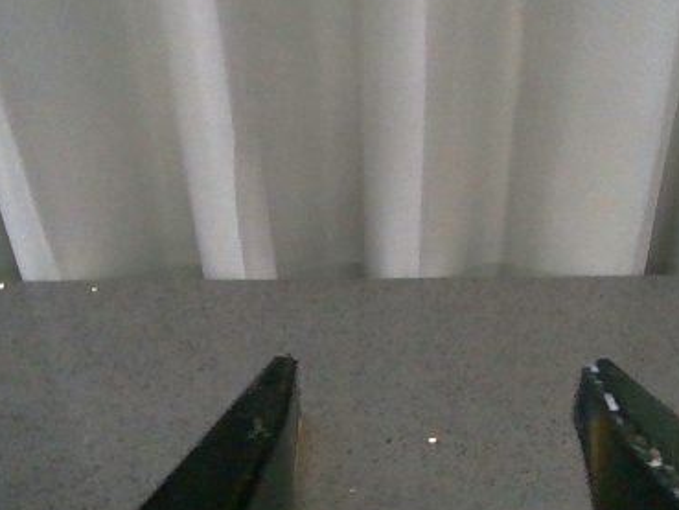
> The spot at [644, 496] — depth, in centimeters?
That's 7.8 centimeters.
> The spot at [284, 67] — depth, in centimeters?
That's 54.8 centimeters.
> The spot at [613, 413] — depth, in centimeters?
That's 8.5 centimeters.
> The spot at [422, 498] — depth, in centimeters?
That's 42.9 centimeters.
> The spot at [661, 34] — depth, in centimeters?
That's 50.2 centimeters.
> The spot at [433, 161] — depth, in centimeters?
That's 56.3 centimeters.
